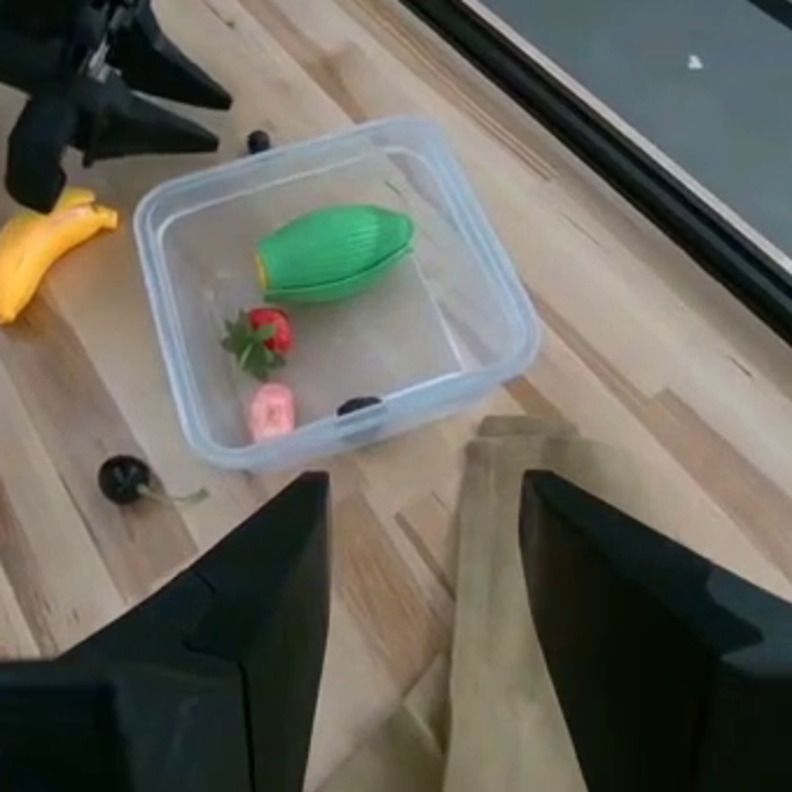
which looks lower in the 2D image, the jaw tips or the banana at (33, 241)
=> the jaw tips
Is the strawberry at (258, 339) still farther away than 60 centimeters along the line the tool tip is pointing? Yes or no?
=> no
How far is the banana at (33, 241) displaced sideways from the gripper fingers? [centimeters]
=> left: 20.4 centimeters
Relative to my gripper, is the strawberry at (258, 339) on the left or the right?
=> left
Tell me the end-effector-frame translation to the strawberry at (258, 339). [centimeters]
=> left: 6.6 centimeters, down: 6.8 centimeters and forward: 28.1 centimeters
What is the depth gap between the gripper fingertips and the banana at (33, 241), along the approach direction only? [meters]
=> 0.344 meters
